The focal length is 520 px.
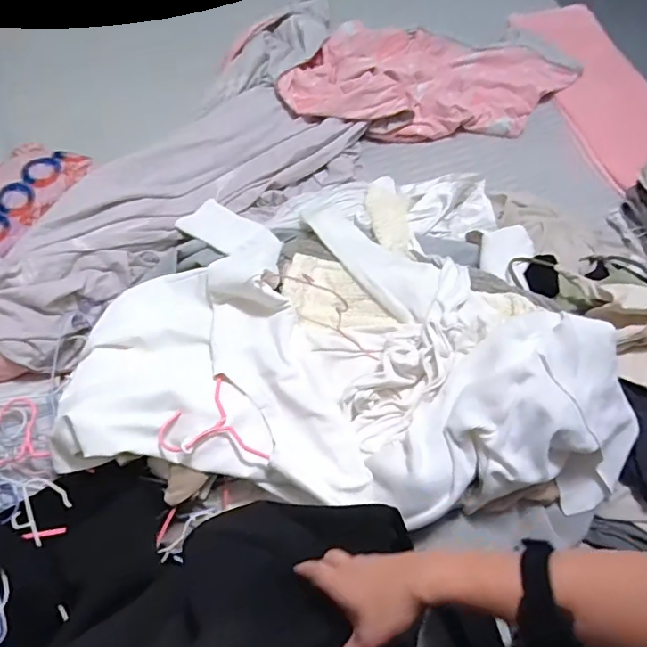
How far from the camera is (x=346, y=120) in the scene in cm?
118.5

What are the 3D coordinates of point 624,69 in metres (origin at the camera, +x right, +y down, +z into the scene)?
(0.722, -0.611, 1.255)

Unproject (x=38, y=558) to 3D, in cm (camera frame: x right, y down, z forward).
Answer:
(-40.7, 33.6, 74.8)

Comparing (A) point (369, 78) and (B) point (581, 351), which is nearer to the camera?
(B) point (581, 351)

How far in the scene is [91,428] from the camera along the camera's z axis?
752mm

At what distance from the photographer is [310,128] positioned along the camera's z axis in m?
1.186

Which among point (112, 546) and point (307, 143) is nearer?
point (112, 546)

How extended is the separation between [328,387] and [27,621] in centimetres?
54.0

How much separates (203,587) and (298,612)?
90 millimetres

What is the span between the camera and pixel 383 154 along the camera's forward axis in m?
1.177

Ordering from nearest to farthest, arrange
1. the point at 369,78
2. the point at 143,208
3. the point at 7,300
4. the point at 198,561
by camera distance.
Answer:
the point at 198,561 → the point at 7,300 → the point at 143,208 → the point at 369,78

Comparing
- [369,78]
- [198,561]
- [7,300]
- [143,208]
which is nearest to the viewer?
[198,561]

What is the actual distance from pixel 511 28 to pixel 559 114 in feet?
0.920

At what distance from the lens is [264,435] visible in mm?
822

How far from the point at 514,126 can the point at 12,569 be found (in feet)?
4.245

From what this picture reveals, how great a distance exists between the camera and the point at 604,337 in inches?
30.08

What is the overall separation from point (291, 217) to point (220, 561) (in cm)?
77.0

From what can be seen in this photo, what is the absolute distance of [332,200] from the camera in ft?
3.631

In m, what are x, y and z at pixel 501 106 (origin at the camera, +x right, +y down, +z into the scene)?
(0.433, -0.529, 1.275)

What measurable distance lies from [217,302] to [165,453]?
11.48 inches

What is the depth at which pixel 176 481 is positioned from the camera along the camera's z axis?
814 mm

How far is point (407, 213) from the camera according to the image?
112.7 cm

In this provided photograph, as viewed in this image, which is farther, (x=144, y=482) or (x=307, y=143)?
(x=307, y=143)
